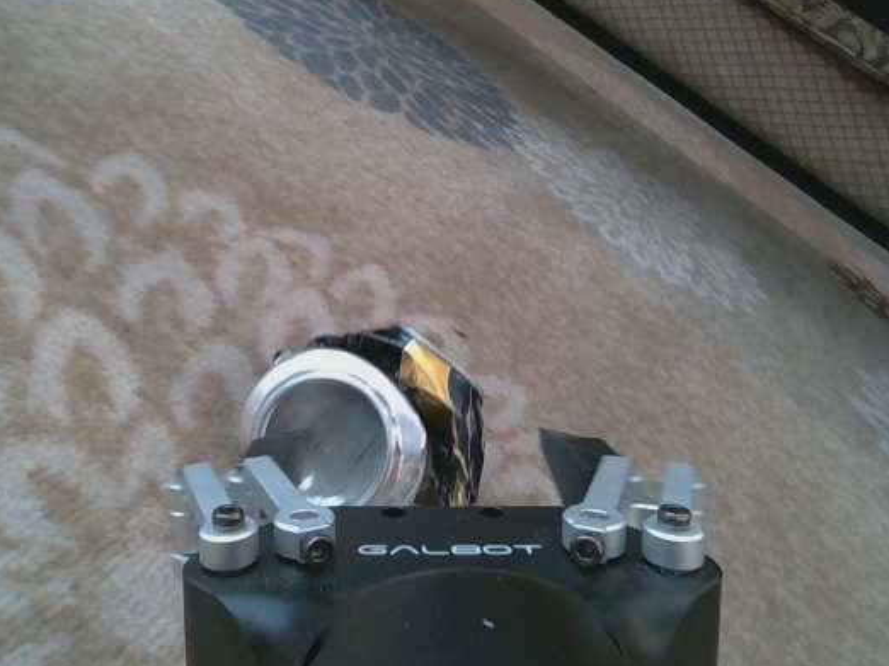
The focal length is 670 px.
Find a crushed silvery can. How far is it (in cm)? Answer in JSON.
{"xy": [365, 418], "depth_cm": 22.3}
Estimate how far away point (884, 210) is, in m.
1.407
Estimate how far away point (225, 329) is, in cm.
27.9
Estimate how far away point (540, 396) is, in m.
0.358
